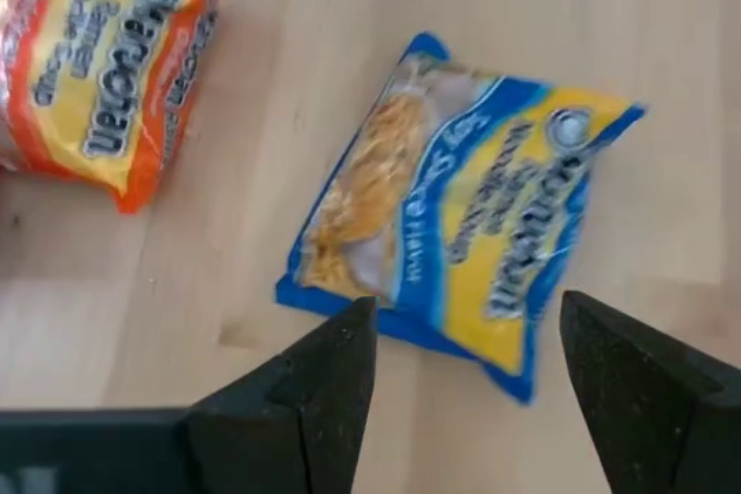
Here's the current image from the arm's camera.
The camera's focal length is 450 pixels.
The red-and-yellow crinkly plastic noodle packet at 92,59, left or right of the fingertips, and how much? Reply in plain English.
Measured left/right from the fingertips, the red-and-yellow crinkly plastic noodle packet at 92,59 sits 15.1 centimetres to the left.

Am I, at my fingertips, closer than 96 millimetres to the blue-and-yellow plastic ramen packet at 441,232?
yes

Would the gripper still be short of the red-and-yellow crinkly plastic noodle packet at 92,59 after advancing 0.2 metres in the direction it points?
no

